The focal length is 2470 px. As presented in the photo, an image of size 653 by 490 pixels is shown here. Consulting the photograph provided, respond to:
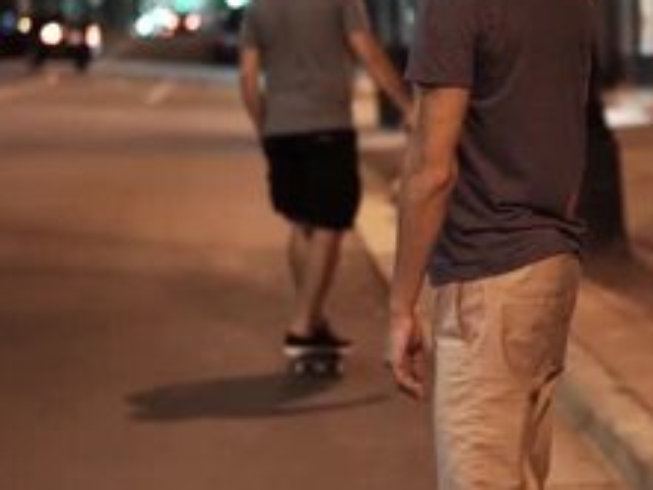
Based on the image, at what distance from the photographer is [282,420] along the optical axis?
9.87 metres

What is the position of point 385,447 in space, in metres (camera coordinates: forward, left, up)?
(9.28, -0.22, -0.76)

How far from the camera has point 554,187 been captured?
16.8ft

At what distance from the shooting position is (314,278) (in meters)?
10.8

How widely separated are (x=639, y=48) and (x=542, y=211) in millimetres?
29323

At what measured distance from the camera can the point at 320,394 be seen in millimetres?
10519

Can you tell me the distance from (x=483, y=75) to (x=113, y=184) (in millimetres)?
16706

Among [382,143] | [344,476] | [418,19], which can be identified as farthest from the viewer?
[382,143]

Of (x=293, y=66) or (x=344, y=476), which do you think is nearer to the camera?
(x=344, y=476)

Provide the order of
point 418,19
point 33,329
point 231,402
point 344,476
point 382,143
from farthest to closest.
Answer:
point 382,143 > point 33,329 > point 231,402 > point 344,476 > point 418,19

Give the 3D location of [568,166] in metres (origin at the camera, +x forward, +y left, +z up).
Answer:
(5.15, -0.51, 0.16)

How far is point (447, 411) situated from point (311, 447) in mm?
4154

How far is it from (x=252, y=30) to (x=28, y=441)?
87.5 inches

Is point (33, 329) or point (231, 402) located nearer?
point (231, 402)

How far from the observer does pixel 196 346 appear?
11.9 metres

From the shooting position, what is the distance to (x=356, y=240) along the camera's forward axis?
1701 centimetres

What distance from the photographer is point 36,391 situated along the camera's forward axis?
34.8 ft

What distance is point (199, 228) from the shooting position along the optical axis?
57.9 feet

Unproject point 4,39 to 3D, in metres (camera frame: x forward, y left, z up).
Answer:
(72.01, 9.21, 5.90)

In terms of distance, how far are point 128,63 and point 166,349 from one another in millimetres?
61882

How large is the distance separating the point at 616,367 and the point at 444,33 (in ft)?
17.4

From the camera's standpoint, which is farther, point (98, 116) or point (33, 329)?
point (98, 116)

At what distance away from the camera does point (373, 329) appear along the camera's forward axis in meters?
12.6
